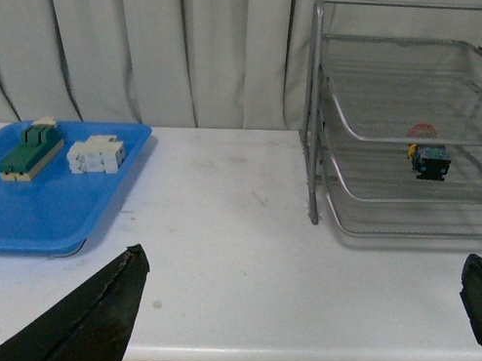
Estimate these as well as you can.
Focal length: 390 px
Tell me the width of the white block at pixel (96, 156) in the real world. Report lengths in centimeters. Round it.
Approx. 8 centimetres.

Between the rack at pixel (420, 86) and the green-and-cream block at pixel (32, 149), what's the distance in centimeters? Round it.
Approx. 65 centimetres.

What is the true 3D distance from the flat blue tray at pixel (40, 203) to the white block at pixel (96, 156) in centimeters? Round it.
Approx. 10 centimetres.

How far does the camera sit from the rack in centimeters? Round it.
Approx. 68 centimetres.

